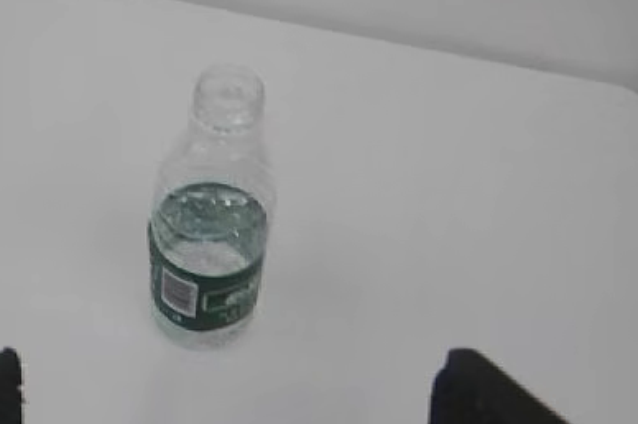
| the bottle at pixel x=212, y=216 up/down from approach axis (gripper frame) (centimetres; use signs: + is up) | -8 |
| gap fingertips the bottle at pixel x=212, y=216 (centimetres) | 26 |
